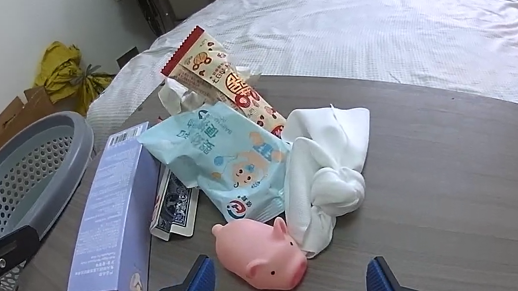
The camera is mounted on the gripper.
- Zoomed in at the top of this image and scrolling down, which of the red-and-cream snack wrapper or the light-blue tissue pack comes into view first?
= the red-and-cream snack wrapper
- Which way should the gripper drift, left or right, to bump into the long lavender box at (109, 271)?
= left
